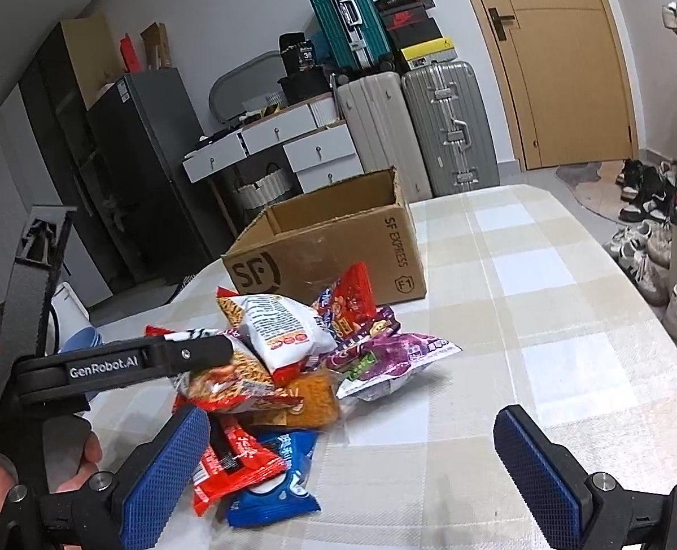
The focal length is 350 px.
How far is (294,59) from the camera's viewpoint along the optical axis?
1.52 metres

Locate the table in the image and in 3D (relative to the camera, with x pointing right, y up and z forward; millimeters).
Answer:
(533, 372), at (142, -68, 216)

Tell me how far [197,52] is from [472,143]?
190.3 cm

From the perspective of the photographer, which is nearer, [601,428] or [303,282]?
[601,428]

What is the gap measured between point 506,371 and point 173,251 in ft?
7.86

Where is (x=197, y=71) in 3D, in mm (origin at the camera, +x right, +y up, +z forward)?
(-987, 1449, 1983)

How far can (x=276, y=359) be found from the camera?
24.2 centimetres

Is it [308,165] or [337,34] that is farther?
[308,165]

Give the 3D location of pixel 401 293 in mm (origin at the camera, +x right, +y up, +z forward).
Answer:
(63, -19, 345)

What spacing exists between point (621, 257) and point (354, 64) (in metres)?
1.43

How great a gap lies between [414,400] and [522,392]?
80mm

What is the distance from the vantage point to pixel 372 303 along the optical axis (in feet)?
0.94

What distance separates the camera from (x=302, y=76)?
1.56 meters

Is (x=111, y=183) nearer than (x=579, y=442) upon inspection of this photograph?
No

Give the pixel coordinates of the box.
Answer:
(336, 243)

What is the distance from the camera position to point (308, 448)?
22.6 cm

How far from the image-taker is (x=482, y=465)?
17.2cm

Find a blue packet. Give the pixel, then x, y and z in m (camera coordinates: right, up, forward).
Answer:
(274, 491), at (-0.042, -0.135, 0.185)

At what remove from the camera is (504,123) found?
1.84 meters

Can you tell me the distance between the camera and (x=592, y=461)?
14.0cm
